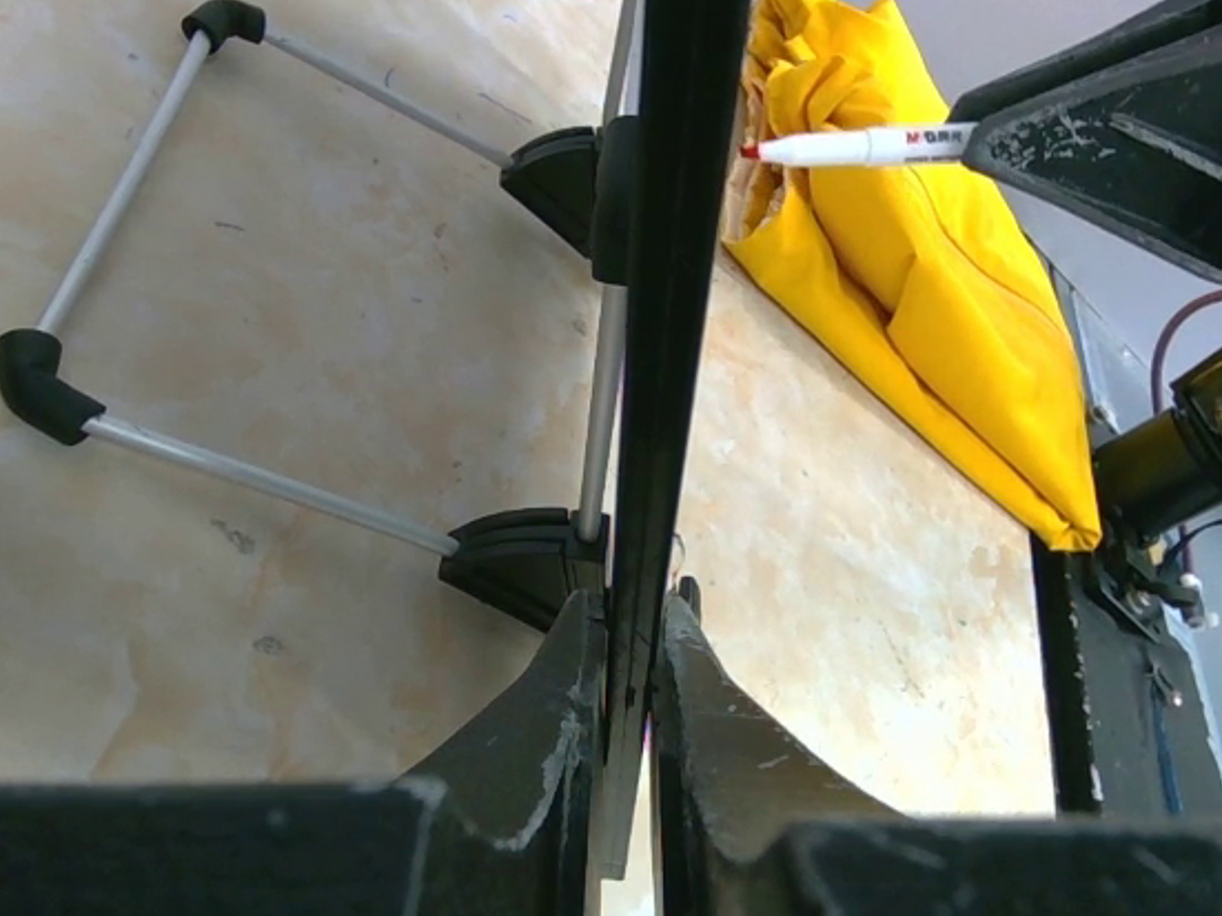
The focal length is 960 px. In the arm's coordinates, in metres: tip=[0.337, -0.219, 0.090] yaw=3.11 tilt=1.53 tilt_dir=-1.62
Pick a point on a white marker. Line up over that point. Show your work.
White marker: pixel (903, 145)
Going straight down, the gripper lands at: (400, 784)
Error right in the picture ≈ 0.067 m
Error up in the picture ≈ 0.152 m
Picture right, in the arm's axes = (cos(yaw), sin(yaw)) = (cos(3.11), sin(3.11)) = (-1.000, 0.032)
Picture up, in the arm's axes = (-sin(yaw), cos(yaw)) = (-0.032, -1.000)
Move = error right · picture right + error up · picture up = 0.067 · (-1.000, 0.032) + 0.152 · (-0.032, -1.000) = (-0.072, -0.150) m
Target = tip + move = (0.337, -0.219) + (-0.072, -0.150) = (0.265, -0.369) m
Length of the move = √((-0.072)² + (-0.150)²) = 0.166 m
Lined up to begin with (within 0.02 m)? 0.166 ≥ 0.02, so no
